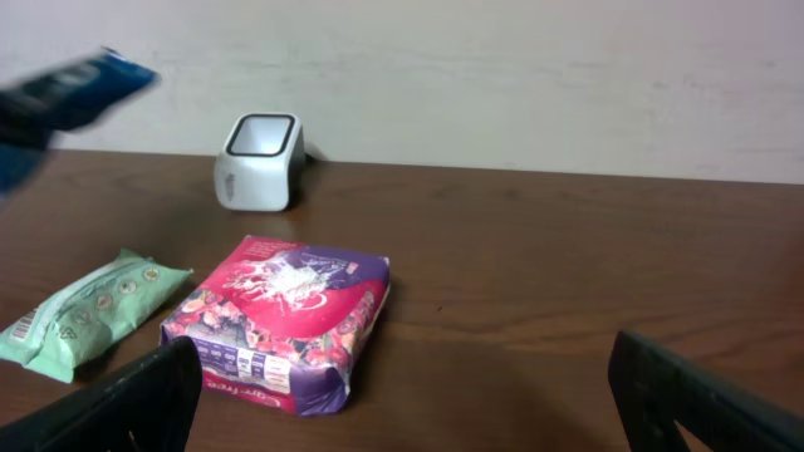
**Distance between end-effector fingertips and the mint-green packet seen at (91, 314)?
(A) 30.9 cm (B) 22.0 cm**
A

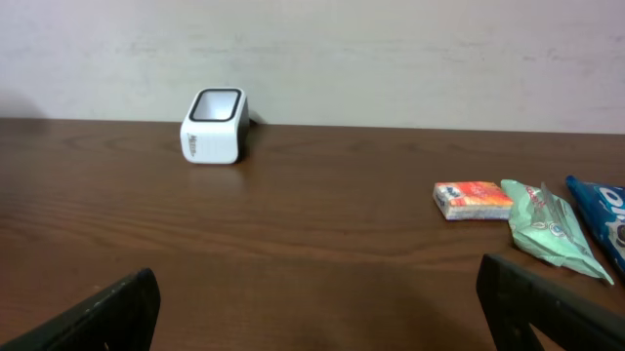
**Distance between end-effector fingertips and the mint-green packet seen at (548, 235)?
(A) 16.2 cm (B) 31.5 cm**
B

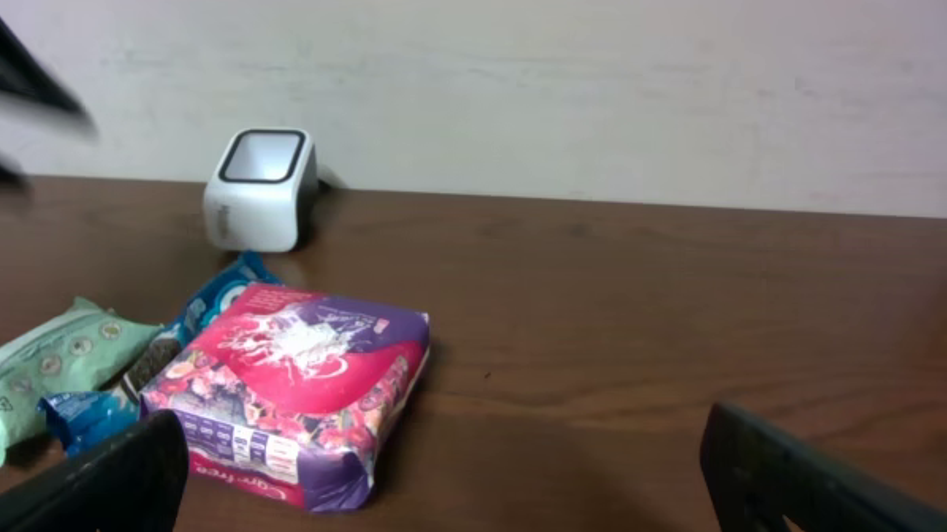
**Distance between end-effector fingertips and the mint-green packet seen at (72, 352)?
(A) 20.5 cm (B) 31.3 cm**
B

